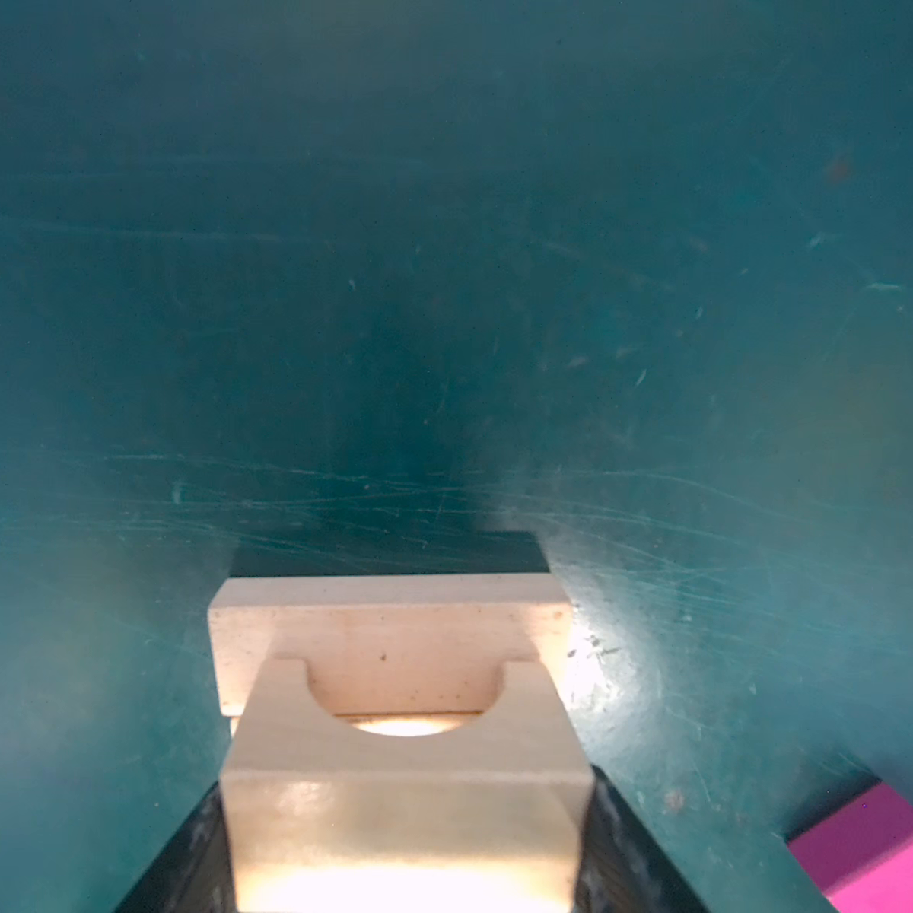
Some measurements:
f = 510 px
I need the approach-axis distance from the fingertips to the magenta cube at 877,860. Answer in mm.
13
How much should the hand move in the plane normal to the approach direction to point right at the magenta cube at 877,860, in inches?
right 4.7, down 1.7
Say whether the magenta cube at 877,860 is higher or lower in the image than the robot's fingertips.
lower
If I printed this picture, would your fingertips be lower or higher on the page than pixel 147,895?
higher
